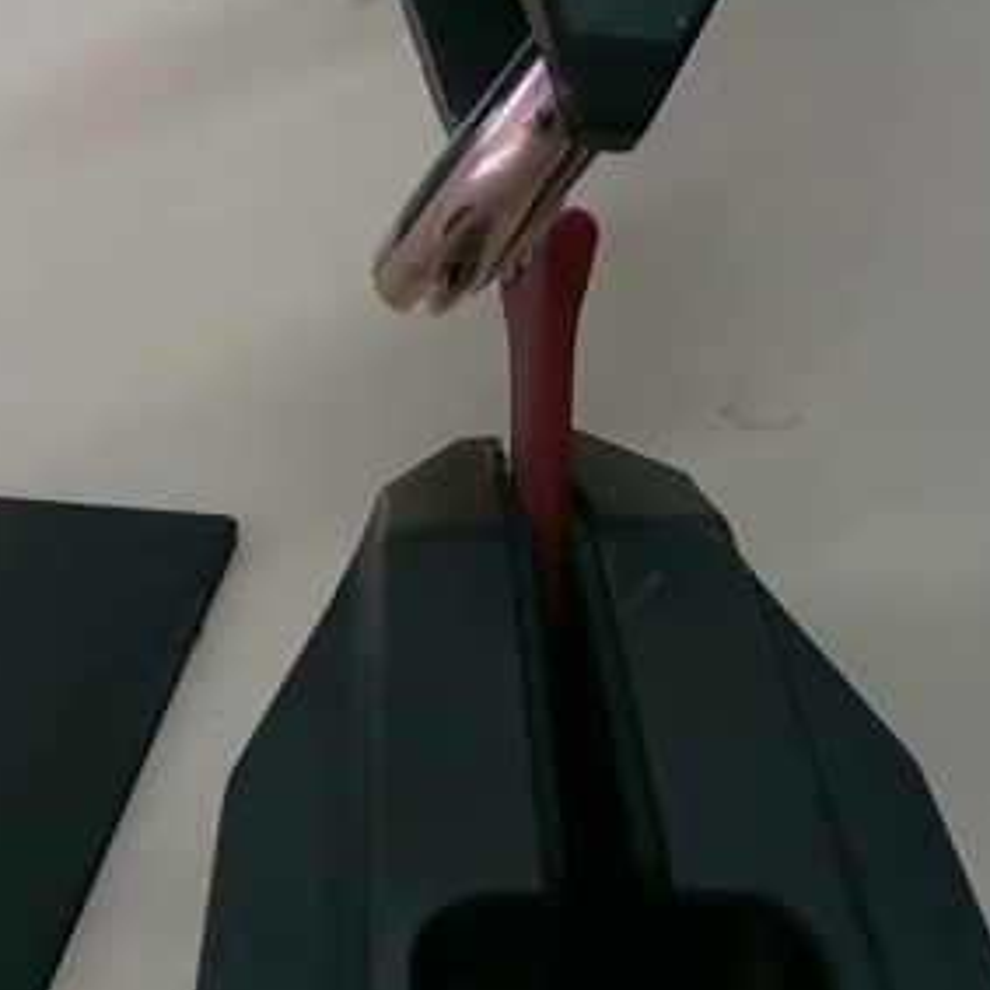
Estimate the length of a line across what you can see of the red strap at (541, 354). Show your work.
Actual size ~ 1.8 cm
Opposite edges: (528, 521), (553, 217)
Size in the image = sqrt((553 - 528)**2 + (521 - 217)**2) = 305 px
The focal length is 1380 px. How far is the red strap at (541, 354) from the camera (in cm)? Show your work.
Depth = focal length * actual size / size in the image = 1380 * 1.8 / 305 = 8.1 cm
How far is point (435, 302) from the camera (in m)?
0.102
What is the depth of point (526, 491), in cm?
8.2
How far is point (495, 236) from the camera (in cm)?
9.9
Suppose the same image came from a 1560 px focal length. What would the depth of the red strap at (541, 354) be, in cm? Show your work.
Depth = focal length * actual size / size in the image = 1560 * 1.8 / 305 = 9.2 cm
